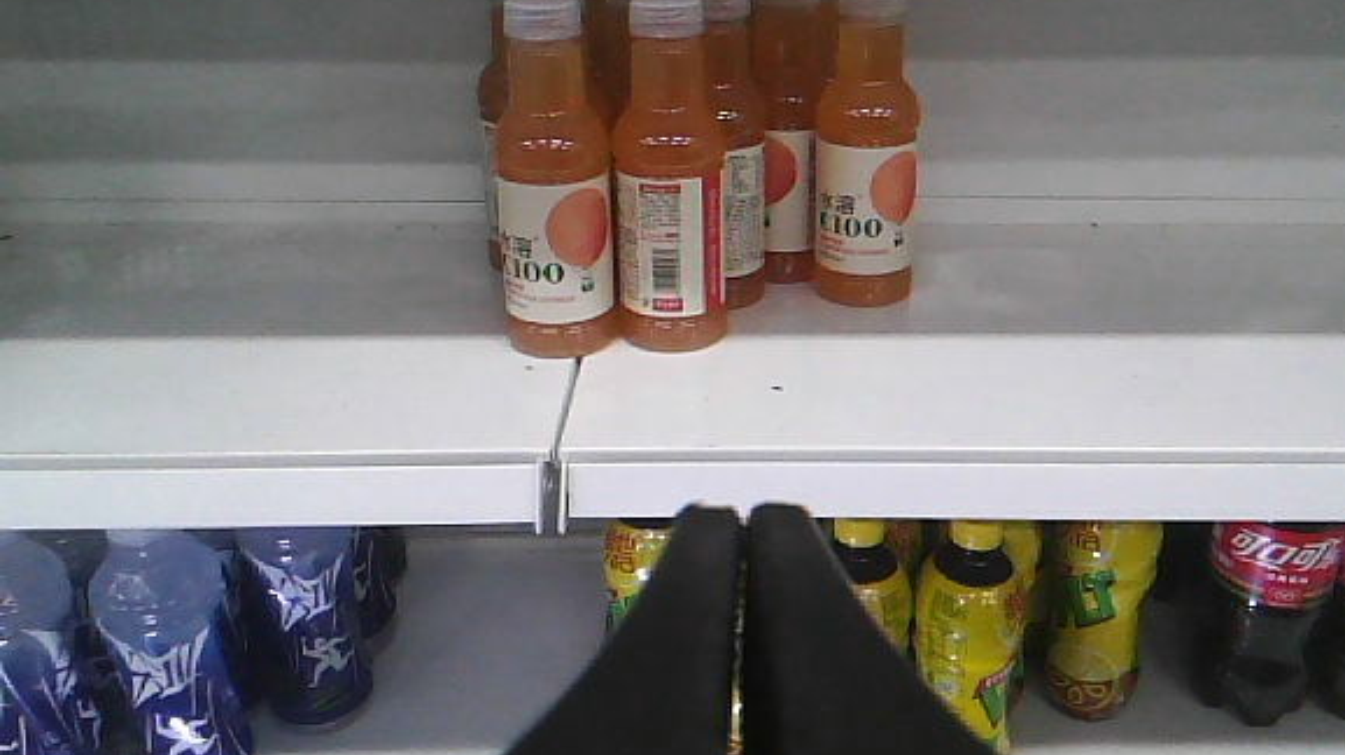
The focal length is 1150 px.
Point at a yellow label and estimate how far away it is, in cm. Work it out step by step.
Location: (1106, 558)
Edges: (1051, 614), (1139, 621)
Size in pixels = sqrt((1139 - 1051)^2 + (621 - 614)^2) = 88 px
Physical size ≈ 5.9 cm
Depth = focal length * physical size / size in pixels = 1150 * 5.9 / 88 = 77.1 cm
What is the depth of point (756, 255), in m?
0.731
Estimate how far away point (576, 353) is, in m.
0.667
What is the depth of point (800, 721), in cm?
7.8
